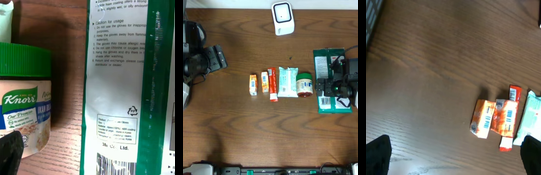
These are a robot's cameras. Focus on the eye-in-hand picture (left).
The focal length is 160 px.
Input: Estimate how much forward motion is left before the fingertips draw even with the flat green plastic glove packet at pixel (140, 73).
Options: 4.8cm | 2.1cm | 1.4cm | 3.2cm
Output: 4.8cm
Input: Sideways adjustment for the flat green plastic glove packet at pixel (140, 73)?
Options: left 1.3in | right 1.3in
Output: right 1.3in
